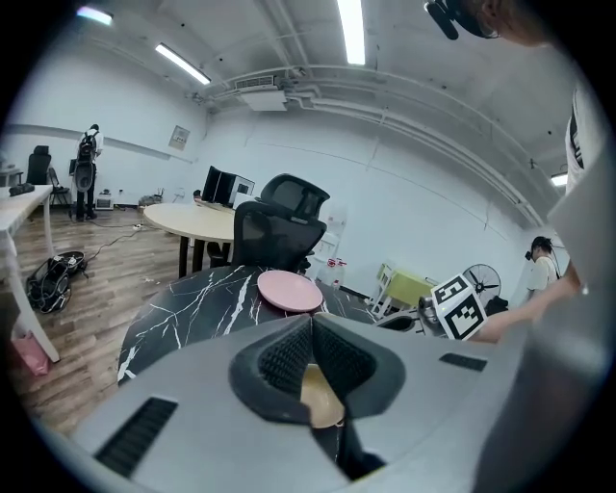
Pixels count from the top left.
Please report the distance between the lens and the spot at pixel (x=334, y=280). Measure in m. 2.0
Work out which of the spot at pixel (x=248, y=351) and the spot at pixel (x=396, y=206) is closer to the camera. spot at pixel (x=248, y=351)
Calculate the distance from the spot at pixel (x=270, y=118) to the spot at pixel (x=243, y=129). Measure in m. 0.7
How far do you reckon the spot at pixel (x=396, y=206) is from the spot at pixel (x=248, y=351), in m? 2.5
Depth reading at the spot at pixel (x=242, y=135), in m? 2.6
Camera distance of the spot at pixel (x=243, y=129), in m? 2.6
